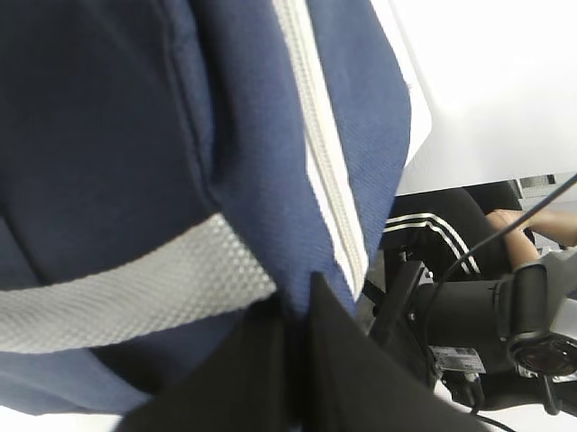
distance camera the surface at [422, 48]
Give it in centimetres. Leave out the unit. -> 68
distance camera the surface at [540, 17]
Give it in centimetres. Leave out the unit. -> 59
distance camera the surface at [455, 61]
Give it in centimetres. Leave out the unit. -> 67
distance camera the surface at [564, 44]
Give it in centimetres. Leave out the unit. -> 59
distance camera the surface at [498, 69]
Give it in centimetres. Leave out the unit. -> 65
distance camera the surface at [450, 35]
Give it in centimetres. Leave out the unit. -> 65
